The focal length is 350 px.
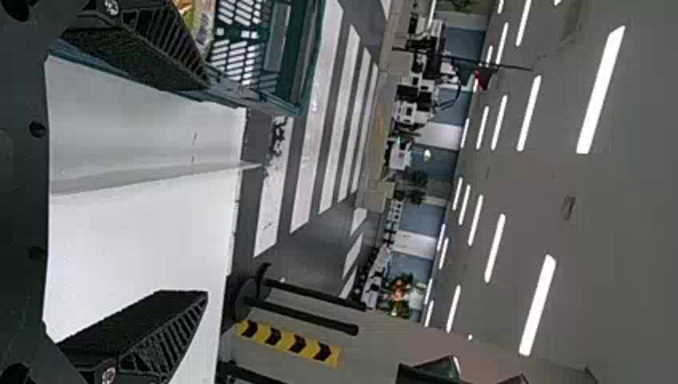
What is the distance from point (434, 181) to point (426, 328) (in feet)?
40.996

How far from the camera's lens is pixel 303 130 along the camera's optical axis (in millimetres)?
3117

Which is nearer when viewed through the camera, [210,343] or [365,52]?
[210,343]

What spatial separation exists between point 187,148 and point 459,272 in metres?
9.220

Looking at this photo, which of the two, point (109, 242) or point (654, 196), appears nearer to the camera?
point (109, 242)

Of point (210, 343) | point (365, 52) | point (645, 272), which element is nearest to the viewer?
point (210, 343)

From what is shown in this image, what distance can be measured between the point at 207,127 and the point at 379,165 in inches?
276.03

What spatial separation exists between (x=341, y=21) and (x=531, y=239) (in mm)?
3636

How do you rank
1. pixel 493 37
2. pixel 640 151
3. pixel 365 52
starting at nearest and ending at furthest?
1. pixel 640 151
2. pixel 365 52
3. pixel 493 37

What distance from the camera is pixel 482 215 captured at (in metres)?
7.965

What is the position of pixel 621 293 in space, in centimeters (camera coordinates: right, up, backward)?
(210.3, -77.1, -256.1)

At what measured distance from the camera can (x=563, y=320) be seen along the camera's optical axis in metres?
3.277

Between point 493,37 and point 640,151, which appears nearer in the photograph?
point 640,151

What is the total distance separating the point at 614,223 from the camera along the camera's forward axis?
2818 millimetres

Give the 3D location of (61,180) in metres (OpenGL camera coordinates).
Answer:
(-0.262, 0.010, -0.325)

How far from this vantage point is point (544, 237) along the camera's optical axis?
4172 millimetres

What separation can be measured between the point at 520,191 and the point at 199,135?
5.874 m

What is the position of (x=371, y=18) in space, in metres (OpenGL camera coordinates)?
(0.453, 2.394, -4.801)

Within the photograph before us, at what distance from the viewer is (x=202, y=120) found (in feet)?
1.687

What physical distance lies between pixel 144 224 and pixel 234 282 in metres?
2.131

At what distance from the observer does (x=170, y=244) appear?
1.638ft

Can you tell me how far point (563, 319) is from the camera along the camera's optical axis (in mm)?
3286

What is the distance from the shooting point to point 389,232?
15.498m
